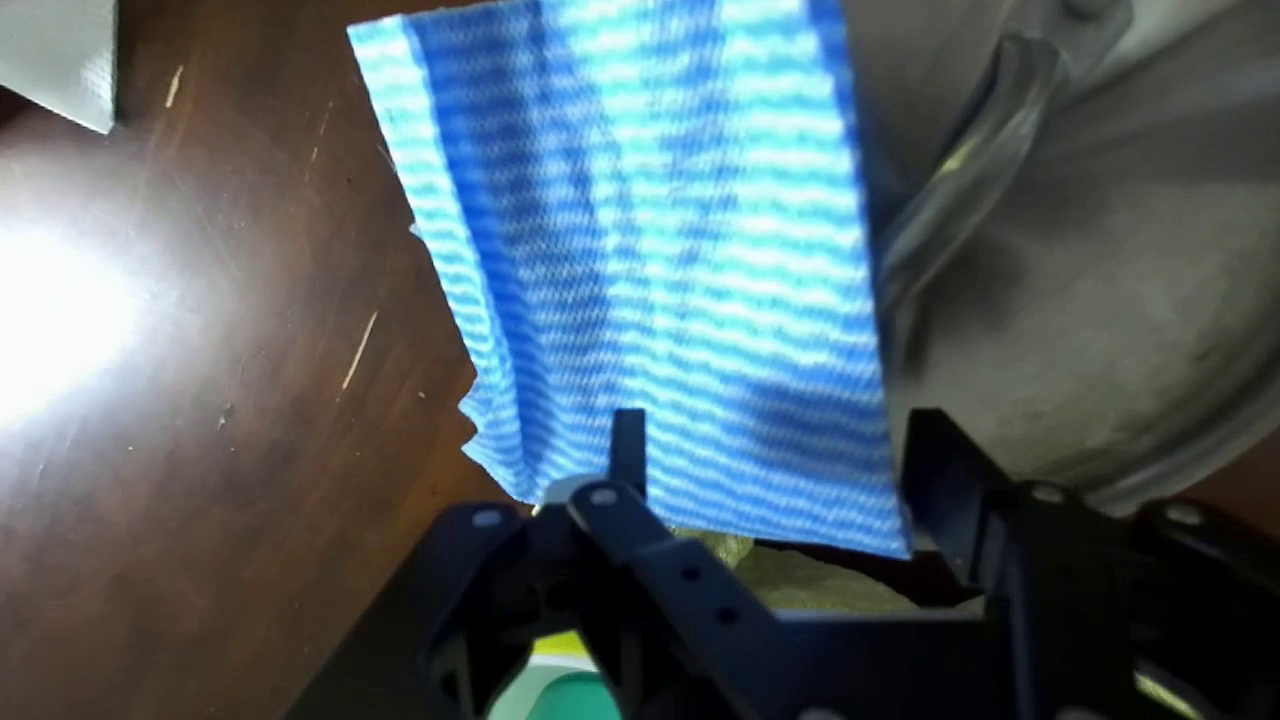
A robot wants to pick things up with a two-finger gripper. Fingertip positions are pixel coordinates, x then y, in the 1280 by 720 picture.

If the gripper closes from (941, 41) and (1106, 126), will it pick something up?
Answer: Yes

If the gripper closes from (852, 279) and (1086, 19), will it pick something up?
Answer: Yes

